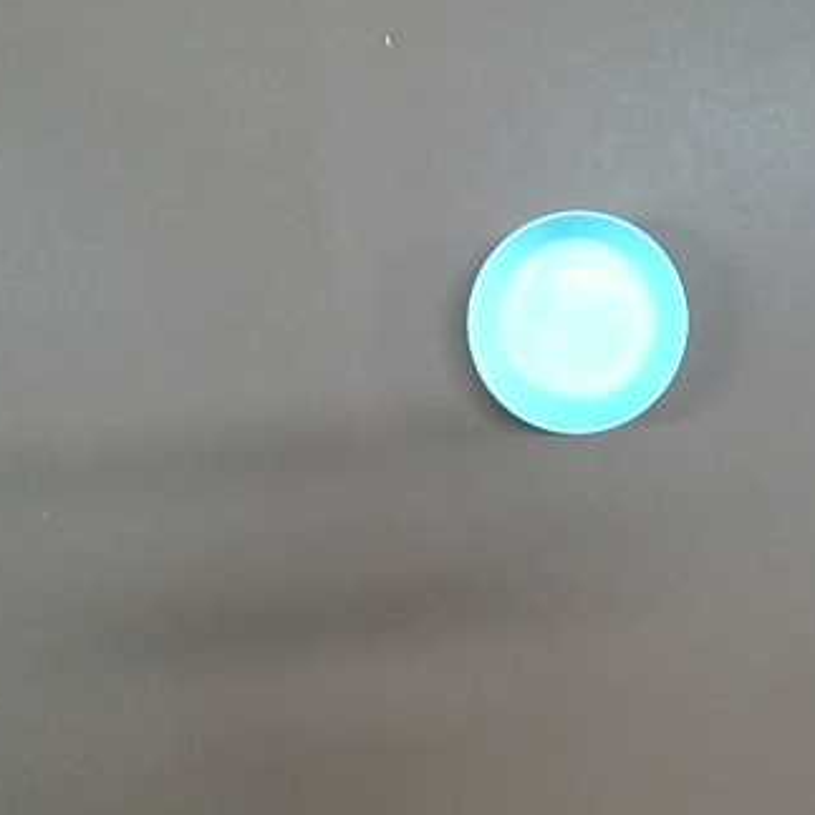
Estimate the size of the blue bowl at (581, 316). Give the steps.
True span ≈ 12.0 cm
Edge pixels: (577, 213), (577, 432)
Span in pixels = 432 - 213 = 219 px
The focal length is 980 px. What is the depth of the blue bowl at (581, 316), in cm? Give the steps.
Depth = focal length · true span / span in pixels = 980 · 12.0 / 219 = 53.7 cm
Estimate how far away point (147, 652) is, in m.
0.633
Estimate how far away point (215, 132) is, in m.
0.554
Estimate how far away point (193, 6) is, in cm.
53.8
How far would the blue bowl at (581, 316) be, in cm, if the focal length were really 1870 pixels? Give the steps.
Depth = focal length · true span / span in pixels = 1870 · 12.0 / 219 = 102.5 cm
